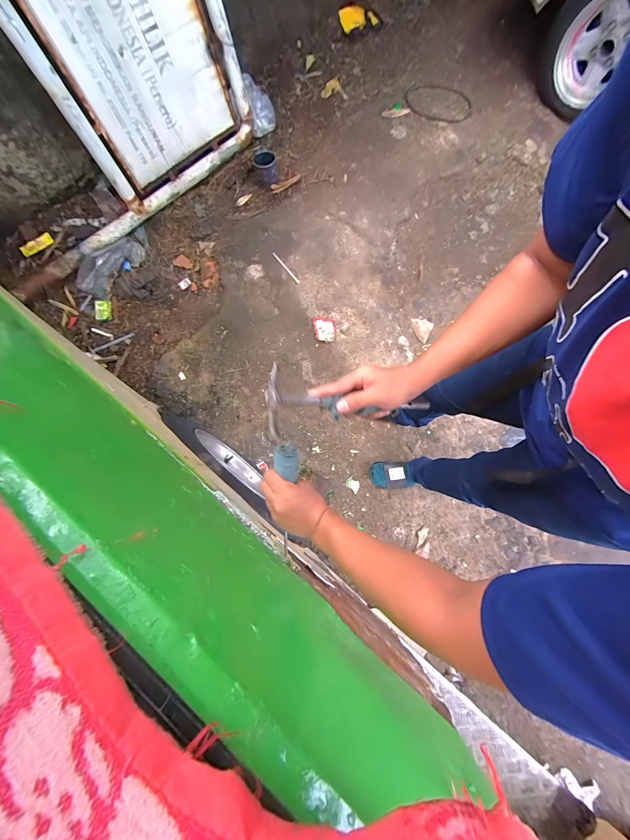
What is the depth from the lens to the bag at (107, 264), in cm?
126.6
